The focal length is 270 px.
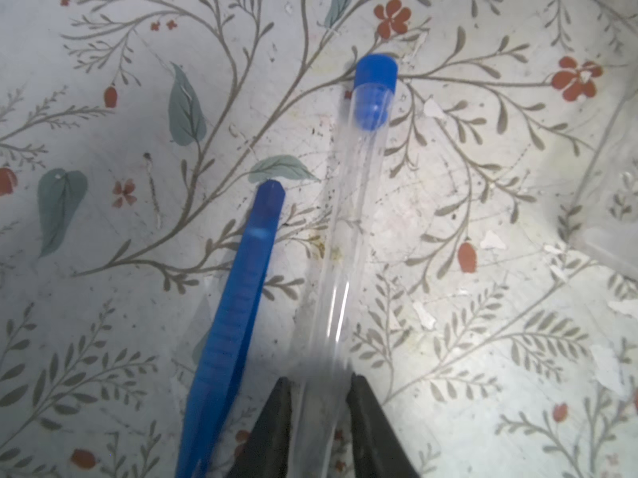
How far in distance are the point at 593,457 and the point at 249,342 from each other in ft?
0.422

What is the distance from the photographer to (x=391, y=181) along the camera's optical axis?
0.104 meters

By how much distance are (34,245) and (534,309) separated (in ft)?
0.629

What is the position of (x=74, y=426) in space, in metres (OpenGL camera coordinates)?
(-0.091, -0.065, -0.099)

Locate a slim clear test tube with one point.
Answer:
(346, 232)

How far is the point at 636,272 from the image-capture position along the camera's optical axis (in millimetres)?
94

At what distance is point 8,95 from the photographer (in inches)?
4.30

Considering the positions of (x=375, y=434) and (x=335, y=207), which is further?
(x=335, y=207)

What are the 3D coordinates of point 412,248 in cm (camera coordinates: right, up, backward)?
(3.5, -0.3, -10.2)

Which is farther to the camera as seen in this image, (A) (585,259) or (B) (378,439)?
(A) (585,259)

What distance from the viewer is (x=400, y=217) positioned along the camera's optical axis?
0.102 m

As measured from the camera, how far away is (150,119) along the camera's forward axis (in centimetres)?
10.7

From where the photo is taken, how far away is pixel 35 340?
0.334ft

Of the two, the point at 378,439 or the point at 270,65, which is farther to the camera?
the point at 270,65

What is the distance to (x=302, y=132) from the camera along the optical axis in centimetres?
10.6

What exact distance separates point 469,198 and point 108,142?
143 millimetres

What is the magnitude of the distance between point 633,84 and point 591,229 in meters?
0.061

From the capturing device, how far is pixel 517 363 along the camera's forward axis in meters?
0.098
